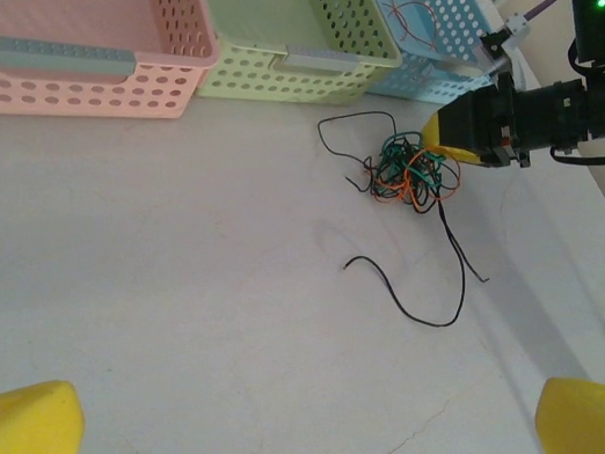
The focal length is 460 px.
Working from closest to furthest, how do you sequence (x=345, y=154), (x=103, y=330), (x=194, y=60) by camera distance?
(x=103, y=330) < (x=194, y=60) < (x=345, y=154)

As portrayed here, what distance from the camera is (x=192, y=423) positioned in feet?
0.987

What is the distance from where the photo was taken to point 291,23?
21.09 inches

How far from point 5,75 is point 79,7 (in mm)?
147

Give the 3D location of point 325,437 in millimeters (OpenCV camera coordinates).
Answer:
(17, 159, 340)

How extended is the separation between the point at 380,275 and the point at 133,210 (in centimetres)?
23.0

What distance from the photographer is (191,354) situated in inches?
12.59

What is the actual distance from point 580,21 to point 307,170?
0.255m

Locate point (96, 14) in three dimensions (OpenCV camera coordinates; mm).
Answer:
(-184, -190, 405)

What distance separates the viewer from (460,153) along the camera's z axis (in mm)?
451

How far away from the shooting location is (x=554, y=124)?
0.393 m

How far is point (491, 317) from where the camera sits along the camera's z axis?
48.6cm

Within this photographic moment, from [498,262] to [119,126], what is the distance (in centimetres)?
43.1

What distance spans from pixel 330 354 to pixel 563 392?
0.980 feet

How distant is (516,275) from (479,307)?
90 millimetres

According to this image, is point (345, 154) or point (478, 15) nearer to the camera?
point (345, 154)

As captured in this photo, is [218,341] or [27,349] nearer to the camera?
[27,349]

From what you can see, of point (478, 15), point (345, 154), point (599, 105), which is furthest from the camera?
point (478, 15)

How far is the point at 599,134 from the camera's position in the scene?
15.02 inches

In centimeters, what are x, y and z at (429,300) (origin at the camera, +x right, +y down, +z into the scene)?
(12.6, 7.3, 45.3)

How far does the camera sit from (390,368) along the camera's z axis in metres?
0.395

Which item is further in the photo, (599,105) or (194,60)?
(599,105)

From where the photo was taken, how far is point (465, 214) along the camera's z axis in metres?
0.543
